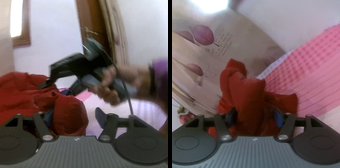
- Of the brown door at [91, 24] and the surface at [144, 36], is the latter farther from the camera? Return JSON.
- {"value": true}
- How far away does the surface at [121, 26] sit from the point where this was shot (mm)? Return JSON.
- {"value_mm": 1279}
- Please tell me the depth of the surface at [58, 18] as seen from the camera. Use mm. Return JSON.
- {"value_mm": 654}
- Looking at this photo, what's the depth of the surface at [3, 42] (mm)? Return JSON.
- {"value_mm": 355}
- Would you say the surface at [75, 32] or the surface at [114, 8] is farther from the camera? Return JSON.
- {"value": "surface at [114, 8]"}
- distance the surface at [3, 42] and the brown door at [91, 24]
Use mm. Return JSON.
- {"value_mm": 922}
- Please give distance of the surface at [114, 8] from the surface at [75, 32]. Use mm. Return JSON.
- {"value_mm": 948}
